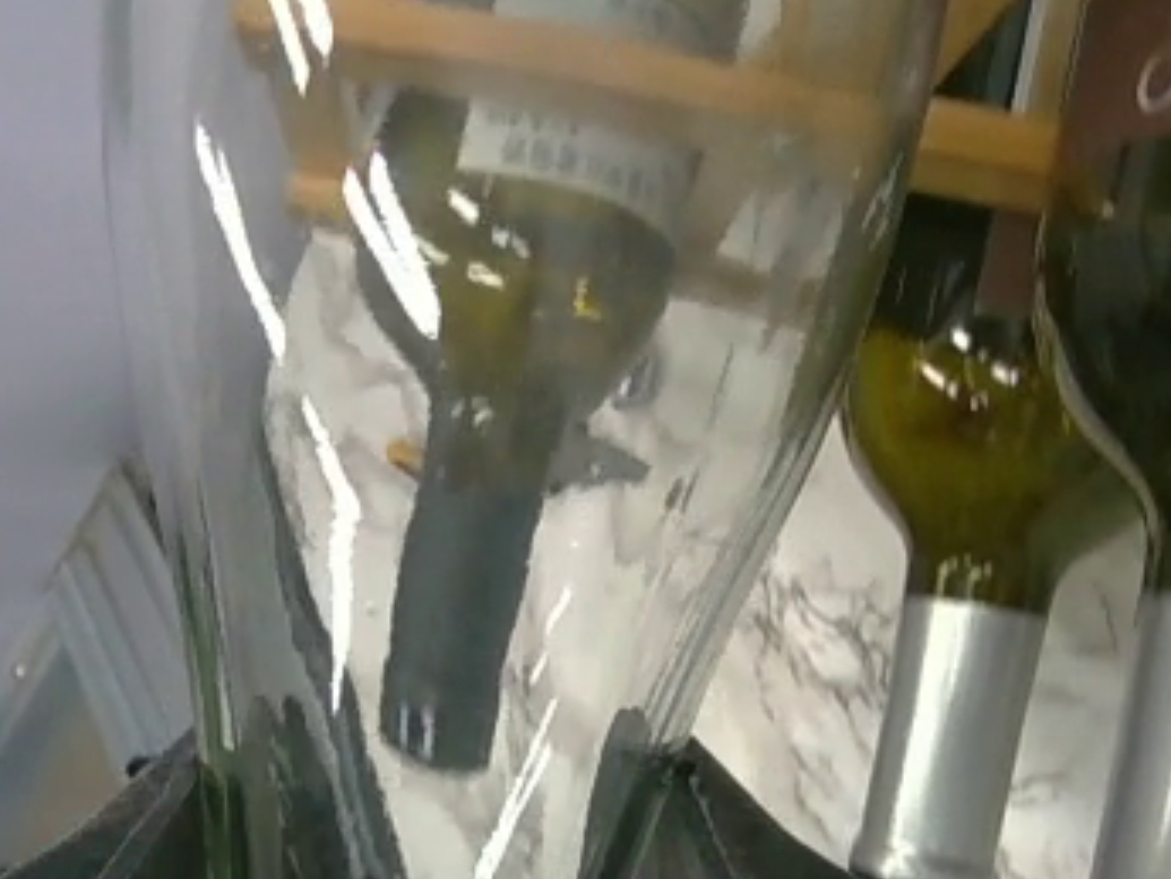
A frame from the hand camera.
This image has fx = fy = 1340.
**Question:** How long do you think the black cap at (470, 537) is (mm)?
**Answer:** 23 mm

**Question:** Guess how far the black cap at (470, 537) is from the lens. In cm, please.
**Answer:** 10.2 cm

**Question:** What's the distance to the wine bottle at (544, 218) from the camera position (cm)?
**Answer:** 9.7 cm

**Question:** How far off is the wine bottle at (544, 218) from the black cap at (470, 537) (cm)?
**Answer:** 2.4 cm

